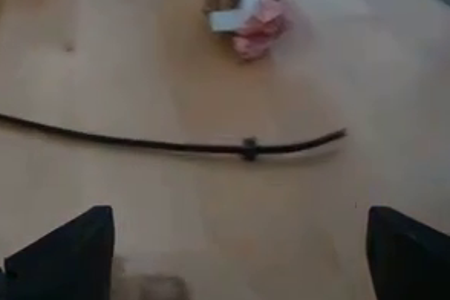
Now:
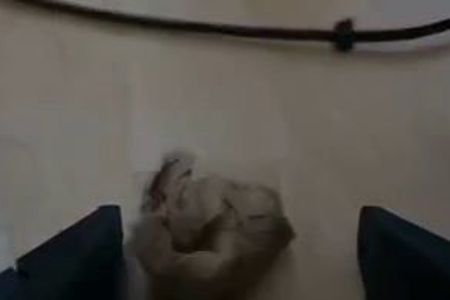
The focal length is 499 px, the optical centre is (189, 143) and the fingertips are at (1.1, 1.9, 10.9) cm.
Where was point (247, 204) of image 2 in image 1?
[157, 294]
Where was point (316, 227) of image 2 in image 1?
out of view
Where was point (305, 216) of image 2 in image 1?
[210, 298]
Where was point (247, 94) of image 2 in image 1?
[173, 198]
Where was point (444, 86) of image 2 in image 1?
[323, 189]
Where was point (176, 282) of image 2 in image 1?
out of view
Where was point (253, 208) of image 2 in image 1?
[162, 297]
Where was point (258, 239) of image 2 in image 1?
out of view
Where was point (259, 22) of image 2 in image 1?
[187, 137]
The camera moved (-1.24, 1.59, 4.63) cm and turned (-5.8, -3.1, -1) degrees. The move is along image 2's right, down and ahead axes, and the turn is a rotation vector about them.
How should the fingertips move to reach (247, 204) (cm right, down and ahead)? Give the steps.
In image 1: (157, 294)
Lens distortion: small
Without the rotation = (157, 294) rotated by (5.8, 3.1, 1) degrees = (182, 240)
Disparity in x = 182 - 247 = -65 px
Pixels from centre = 182 - 189 = -7 px
Depth = (focal length * move right - pixels from centre * move ahead) / disparity = (499 * (-1.24) - (-7) * 4.63) / (-65) = (-618.76 - (-32.41)) / (-65) = -586.35 / (-65) = 9.0 cm
Right of the camera = (x - centre x) * depth / focal length = (247 - 189) * 9.0 / 499 = 1.0 cm
Down from the camera = (y - centre y) * depth / focal length = (204 - 143) * 9.0 / 499 = 1.1 cm
Offset = (right, down, depth) - fingertips = (1.0, 1.1, 9.0) - (1.1, 1.9, 10.9) = (-0.1, -0.8, -1.9) cm
Would the fingertips close on that exact spot? maybe
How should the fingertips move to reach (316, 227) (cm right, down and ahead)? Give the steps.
In image 1: out of view, so can't triangulate
Estimated depth ~ 11.5 cm
Right of the camera = (x - centre x) * depth / focal length = (316 - 189) * 11.5 / 499 = 2.9 cm
Down from the camera = (y - centre y) * depth / focal length = (227 - 143) * 11.5 / 499 = 1.9 cm
Offset = (right, down, depth) - fingertips = (2.9, 1.9, 11.5) - (1.1, 1.9, 10.9) = (1.8, 0.0, 0.6) cm
Would the fingertips close on that exact spot? maybe
